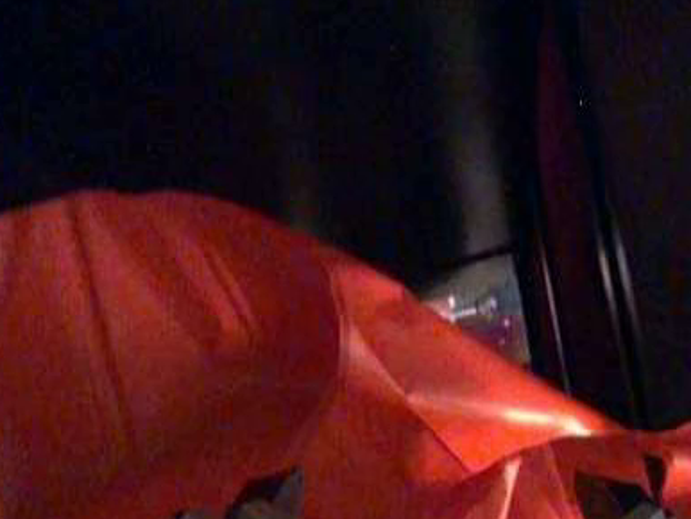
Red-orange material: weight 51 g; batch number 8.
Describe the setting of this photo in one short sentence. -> It is a very dark, dimly lit space whose details are mostly hidden in shadow.
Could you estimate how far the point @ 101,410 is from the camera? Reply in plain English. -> Judging by eye, the point @ 101,410 is 32.7 cm from the camera.
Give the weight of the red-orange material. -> 51 g
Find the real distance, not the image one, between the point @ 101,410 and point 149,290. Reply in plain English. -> The point @ 101,410 and point 149,290 are 5.9 cm apart.
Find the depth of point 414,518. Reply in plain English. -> From the viewpoint of this photo, point 414,518 is 24.1 cm away.
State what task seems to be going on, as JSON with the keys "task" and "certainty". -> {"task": "possibly handling a red-orange sheet-like material", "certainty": "low"}
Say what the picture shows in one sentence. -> A shiny, creased red-orange sheet-like material fills the lower part of a dark, blurry view, with a small pale, glinting patch behind it and dark upright edges on the right.
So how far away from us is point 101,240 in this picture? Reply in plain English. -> In this image, the depth of point 101,240 is roughly 31.7 cm.
